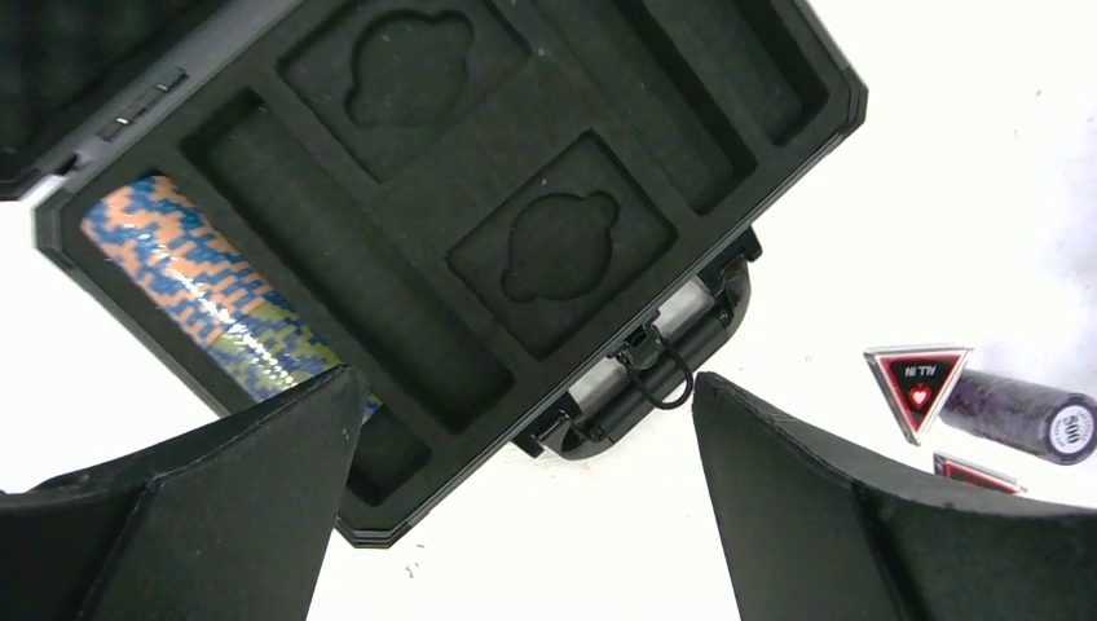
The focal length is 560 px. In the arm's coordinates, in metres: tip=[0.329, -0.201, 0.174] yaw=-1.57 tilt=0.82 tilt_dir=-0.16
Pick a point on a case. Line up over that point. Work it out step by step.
Case: pixel (485, 171)
Going straight down, the gripper lands at: (495, 333)
Error right in the picture: about -0.005 m
Error up in the picture: about 0.074 m
Picture right, in the arm's axes = (cos(yaw), sin(yaw)) = (cos(-1.57), sin(-1.57)) = (0.001, -1.000)
Picture up, in the arm's axes = (-sin(yaw), cos(yaw)) = (1.000, 0.001)
Move = error right * picture right + error up * picture up = -0.005 * (0.001, -1.000) + 0.074 * (1.000, 0.001) = (0.074, 0.005) m
Goal = tip + move = (0.329, -0.201) + (0.074, 0.005) = (0.403, -0.196) m
Distance to move = sqrt(0.074^2 + 0.005^2) = 0.074 m
Lined up before moving (within 0.02 m)? 0.074 >= 0.02, so no
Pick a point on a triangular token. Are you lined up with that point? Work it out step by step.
Triangular token: pixel (916, 371)
Going straight down, the gripper lands at: (495, 333)
Error right in the picture: about 0.267 m
Error up in the picture: about -0.032 m
Picture right, in the arm's axes = (cos(yaw), sin(yaw)) = (cos(-1.57), sin(-1.57)) = (0.001, -1.000)
Picture up, in the arm's axes = (-sin(yaw), cos(yaw)) = (1.000, 0.001)
Move = error right * picture right + error up * picture up = 0.267 * (0.001, -1.000) + (-0.032) * (1.000, 0.001) = (-0.032, -0.267) m
Goal = tip + move = (0.329, -0.201) + (-0.032, -0.267) = (0.297, -0.468) m
Distance to move = sqrt((-0.032)^2 + (-0.267)^2) = 0.269 m
Lined up (within 0.02 m)? 0.269 >= 0.02, so no
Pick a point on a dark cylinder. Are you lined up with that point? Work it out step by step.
Dark cylinder: pixel (1034, 417)
Going straight down, the gripper lands at: (495, 333)
Error right in the picture: about 0.289 m
Error up in the picture: about -0.047 m
Picture right, in the arm's axes = (cos(yaw), sin(yaw)) = (cos(-1.57), sin(-1.57)) = (0.001, -1.000)
Picture up, in the arm's axes = (-sin(yaw), cos(yaw)) = (1.000, 0.001)
Move = error right * picture right + error up * picture up = 0.289 * (0.001, -1.000) + (-0.047) * (1.000, 0.001) = (-0.047, -0.289) m
Goal = tip + move = (0.329, -0.201) + (-0.047, -0.289) = (0.282, -0.490) m
Distance to move = sqrt((-0.047)^2 + (-0.289)^2) = 0.293 m
Lined up (within 0.02 m)? 0.293 >= 0.02, so no
